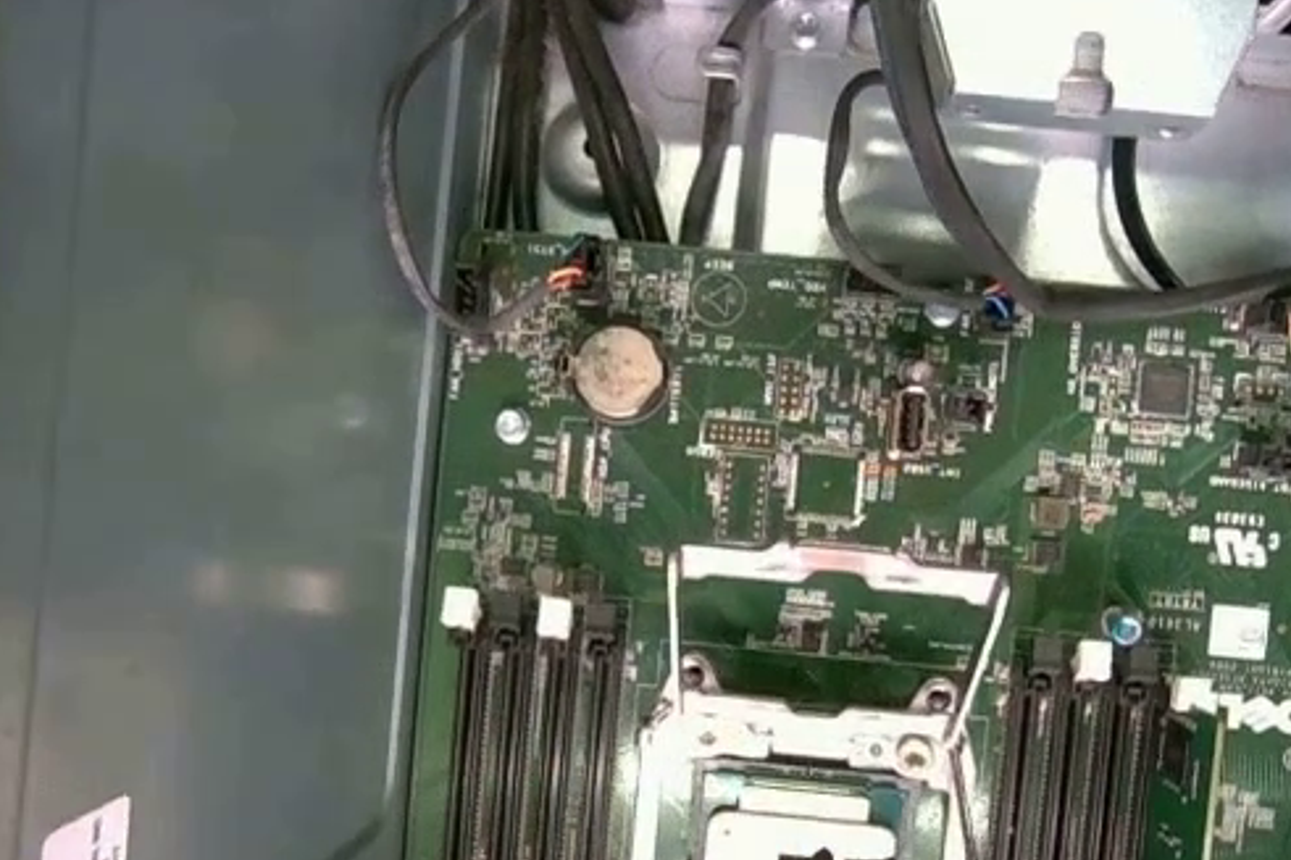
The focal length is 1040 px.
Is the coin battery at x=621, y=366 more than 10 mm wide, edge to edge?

Yes.

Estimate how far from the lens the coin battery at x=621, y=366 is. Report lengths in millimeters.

Approximately 231 mm.

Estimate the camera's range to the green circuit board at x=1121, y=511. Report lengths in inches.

Approximately 9.3 in.

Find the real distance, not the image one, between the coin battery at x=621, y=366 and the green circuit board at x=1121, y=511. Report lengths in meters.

Approximately 0.117 m.

